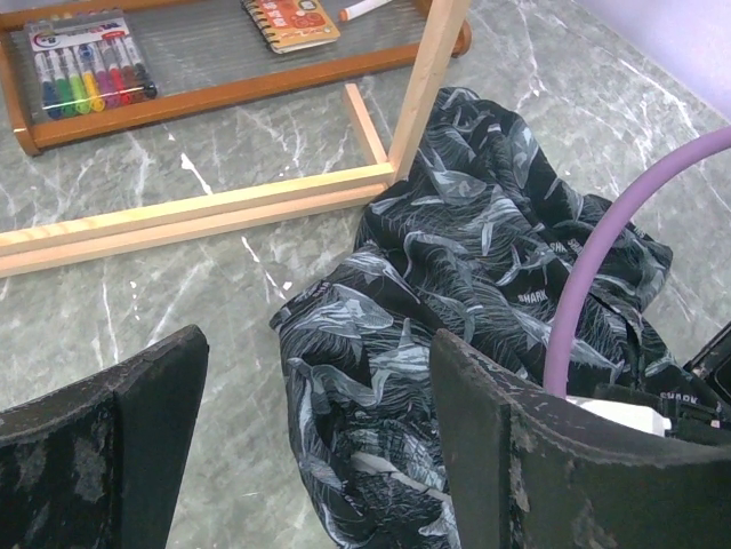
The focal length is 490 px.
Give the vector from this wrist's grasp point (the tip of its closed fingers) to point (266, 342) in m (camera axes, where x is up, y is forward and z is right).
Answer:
(-0.037, 0.250, -0.066)

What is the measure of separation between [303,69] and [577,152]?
1.044ft

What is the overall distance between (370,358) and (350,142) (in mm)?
276

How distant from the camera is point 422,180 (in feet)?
1.513

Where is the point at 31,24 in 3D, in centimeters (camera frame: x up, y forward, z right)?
(25.3, 47.7, -33.9)

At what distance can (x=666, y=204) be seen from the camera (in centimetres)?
55.1

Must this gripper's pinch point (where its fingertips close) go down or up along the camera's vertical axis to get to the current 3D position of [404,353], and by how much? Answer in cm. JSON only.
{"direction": "down", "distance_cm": 3.4}

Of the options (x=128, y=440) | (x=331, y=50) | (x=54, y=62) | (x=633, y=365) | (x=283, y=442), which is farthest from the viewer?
(x=331, y=50)

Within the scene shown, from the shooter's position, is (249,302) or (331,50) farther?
(331,50)

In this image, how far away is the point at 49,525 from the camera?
0.216 ft

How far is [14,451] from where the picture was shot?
58 mm

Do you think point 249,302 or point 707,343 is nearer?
point 249,302

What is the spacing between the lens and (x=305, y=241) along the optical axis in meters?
0.450

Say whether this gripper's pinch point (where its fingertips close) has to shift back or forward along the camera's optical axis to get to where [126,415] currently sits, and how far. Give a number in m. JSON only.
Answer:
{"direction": "back", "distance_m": 0.059}

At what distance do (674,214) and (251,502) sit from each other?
512 mm

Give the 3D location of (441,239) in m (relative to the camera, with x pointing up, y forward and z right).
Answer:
(0.029, 0.418, 0.063)

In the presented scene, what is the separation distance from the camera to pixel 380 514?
30.0 cm

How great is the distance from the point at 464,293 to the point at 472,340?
0.126ft

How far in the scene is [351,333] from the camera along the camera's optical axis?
31.3cm

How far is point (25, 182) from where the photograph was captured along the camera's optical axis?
42.9cm

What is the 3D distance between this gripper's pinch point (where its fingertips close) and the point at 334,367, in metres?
0.166

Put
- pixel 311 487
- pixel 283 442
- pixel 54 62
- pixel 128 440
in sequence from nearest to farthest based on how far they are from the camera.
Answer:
1. pixel 128 440
2. pixel 311 487
3. pixel 283 442
4. pixel 54 62

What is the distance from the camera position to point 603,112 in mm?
606

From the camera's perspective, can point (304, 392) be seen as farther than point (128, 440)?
Yes

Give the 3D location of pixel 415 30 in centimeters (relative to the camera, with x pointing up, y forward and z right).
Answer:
(30.4, 61.9, 6.1)

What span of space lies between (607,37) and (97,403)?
0.788m

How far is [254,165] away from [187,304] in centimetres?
15.9
